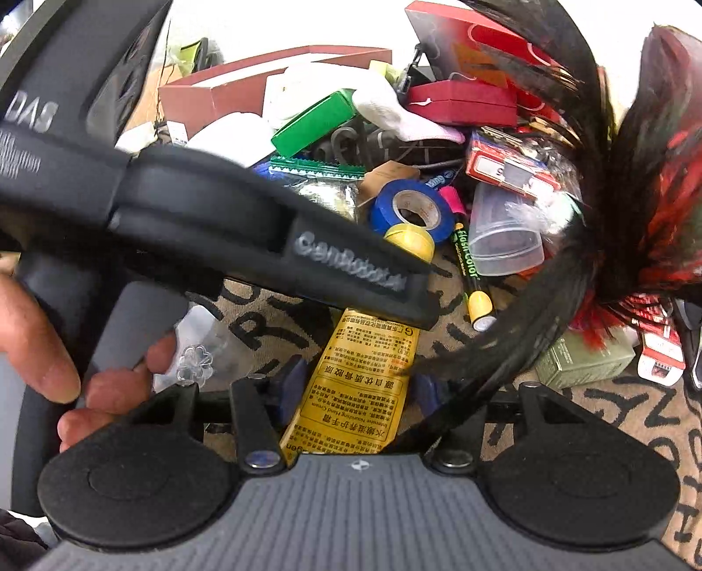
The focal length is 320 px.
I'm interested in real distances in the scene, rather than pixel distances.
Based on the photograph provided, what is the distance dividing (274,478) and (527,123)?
0.28 m

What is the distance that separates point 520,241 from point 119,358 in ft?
0.61

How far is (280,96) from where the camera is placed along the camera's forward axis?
22.3 centimetres

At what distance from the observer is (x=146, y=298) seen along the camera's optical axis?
0.09 m

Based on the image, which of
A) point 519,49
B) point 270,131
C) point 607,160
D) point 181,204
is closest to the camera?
point 181,204

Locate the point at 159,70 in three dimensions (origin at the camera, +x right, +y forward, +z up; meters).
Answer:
(-0.503, 0.582, 0.543)

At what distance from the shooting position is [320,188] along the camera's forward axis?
203 millimetres

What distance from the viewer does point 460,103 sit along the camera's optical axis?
20.7cm

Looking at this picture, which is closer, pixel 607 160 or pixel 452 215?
pixel 607 160

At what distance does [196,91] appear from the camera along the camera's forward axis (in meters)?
0.26

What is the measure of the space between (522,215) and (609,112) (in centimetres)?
9.9

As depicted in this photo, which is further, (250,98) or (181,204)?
(250,98)

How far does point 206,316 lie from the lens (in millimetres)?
184

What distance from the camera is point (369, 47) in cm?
39.7

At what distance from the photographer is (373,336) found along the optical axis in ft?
0.43

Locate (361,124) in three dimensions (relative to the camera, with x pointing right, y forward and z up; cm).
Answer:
(0.2, 18.7, 9.9)

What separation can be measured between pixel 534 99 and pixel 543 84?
179 millimetres

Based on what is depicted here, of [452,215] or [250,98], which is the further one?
[250,98]

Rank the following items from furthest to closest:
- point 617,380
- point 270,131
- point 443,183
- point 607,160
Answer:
point 443,183, point 270,131, point 617,380, point 607,160

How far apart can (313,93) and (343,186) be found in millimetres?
69

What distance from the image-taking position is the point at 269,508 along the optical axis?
0.142 feet

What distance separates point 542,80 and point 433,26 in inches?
7.99

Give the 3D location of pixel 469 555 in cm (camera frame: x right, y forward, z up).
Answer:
(1.6, 3.3, -3.8)
